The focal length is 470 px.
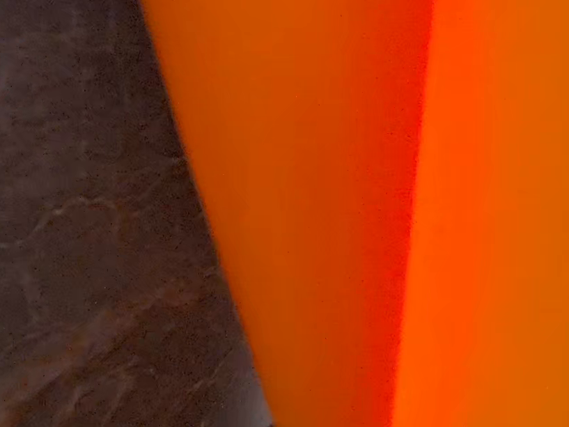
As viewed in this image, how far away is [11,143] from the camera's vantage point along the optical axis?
10.0 centimetres

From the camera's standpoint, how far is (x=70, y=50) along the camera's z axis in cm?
10.8

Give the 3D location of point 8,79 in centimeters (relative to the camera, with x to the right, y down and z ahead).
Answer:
(-5.2, -2.5, 9.8)

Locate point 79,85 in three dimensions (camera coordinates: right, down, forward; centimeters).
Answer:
(-4.4, -2.7, 11.0)

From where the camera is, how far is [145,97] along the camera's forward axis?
12.5 cm

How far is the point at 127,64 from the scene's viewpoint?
0.120m

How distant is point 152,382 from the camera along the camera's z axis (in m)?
0.136

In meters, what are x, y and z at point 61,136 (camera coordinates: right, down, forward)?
(-0.047, -0.016, 0.108)

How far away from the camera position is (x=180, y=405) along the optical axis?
0.483 ft

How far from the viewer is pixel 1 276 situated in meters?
0.101

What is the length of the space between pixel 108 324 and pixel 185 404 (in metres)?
0.040

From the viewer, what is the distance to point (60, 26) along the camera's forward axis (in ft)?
0.346

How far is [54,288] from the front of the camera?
0.363ft
